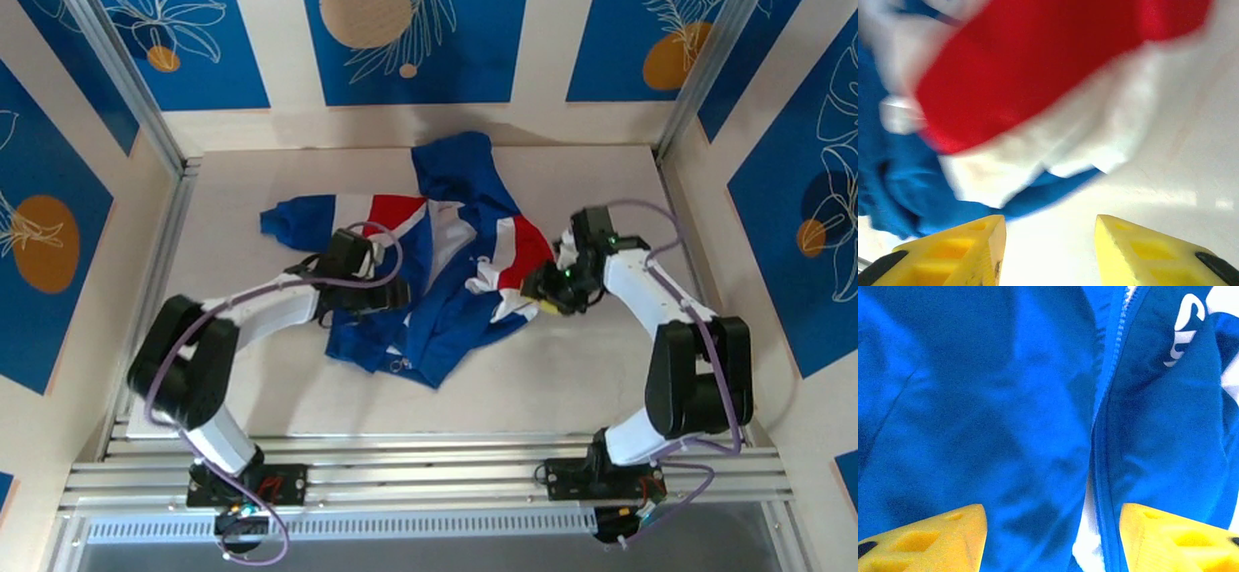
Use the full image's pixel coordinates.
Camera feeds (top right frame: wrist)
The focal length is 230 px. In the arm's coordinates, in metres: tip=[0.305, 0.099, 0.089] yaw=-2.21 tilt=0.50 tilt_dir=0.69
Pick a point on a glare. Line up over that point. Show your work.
Glare: at (1191, 196)
Going straight down, the gripper lands at: (1100, 163)
Error right in the image ≈ 0.054 m
Error up in the image ≈ -0.010 m
Image right, in the arm's axes = (cos(yaw), sin(yaw)) = (cos(-2.21), sin(-2.21)) = (-0.597, -0.803)
Image up, in the arm's axes = (-sin(yaw), cos(yaw)) = (0.803, -0.597)
Move = error right · image right + error up · image up = 0.054 · (-0.597, -0.803) + (-0.010) · (0.803, -0.597) = (-0.040, -0.037) m
Goal = tip + move = (0.305, 0.099) + (-0.040, -0.037) = (0.265, 0.062) m
Distance to move = √((-0.040)² + (-0.037)²) = 0.054 m
Lined up before the move (within 0.02 m)? 0.054 ≥ 0.02, so no
